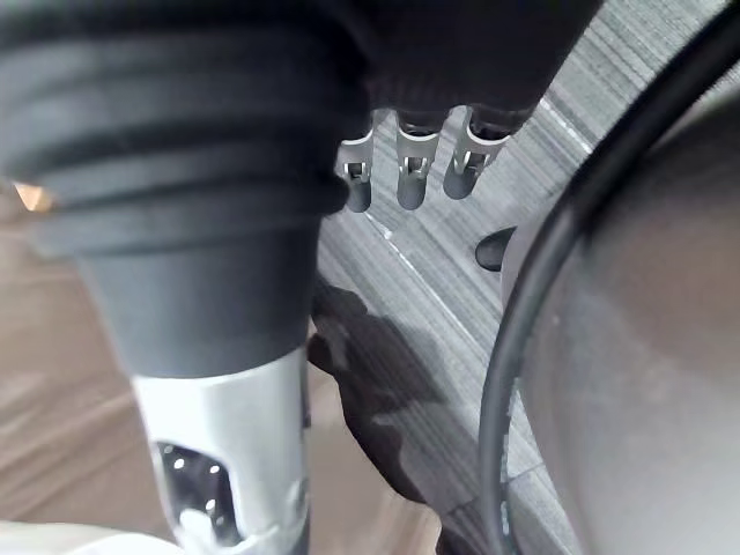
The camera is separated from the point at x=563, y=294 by 77mm.
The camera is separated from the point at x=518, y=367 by 92mm.
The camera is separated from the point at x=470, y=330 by 635mm.
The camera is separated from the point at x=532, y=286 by 77mm.
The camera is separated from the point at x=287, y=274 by 61mm.
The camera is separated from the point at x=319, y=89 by 53mm.
